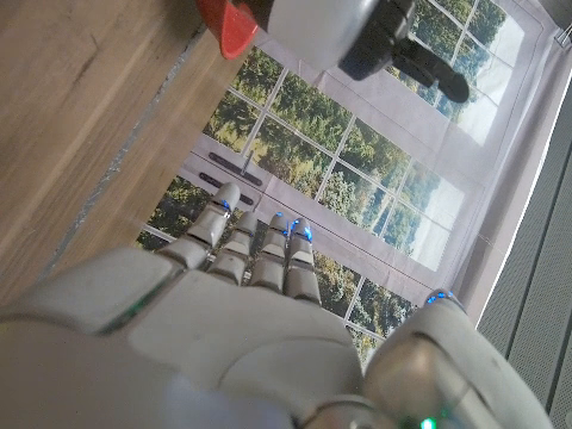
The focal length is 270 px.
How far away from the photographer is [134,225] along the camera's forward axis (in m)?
0.497

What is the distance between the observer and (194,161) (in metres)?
0.596

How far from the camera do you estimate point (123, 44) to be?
9.30 inches

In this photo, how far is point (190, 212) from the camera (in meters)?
0.590

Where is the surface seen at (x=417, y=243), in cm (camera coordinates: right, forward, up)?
(36.4, 70.2, -7.5)

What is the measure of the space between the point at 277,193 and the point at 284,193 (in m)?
0.017

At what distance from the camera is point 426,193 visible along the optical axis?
71.0cm

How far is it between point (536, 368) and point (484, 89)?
1.114 m

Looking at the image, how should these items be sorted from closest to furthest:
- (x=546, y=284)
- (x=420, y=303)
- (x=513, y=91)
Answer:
(x=420, y=303)
(x=513, y=91)
(x=546, y=284)

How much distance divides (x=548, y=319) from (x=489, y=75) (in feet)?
3.431

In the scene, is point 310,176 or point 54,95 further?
point 310,176

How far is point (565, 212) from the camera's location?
1215 mm

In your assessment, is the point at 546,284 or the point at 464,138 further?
the point at 546,284

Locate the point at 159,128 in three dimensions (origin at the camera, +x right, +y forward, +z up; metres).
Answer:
(-0.170, 0.383, 0.108)

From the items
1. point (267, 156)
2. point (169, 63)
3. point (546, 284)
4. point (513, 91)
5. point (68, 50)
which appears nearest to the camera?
point (68, 50)

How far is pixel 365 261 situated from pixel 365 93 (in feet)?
1.320

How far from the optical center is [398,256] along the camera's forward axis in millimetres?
691

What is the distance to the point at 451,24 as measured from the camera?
74.6cm

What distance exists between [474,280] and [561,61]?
29.24 inches

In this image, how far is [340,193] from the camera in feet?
2.178

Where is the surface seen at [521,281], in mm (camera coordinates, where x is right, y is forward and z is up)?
(1193, 1238, -315)

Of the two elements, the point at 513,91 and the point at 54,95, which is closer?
the point at 54,95

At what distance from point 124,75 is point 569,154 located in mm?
2000
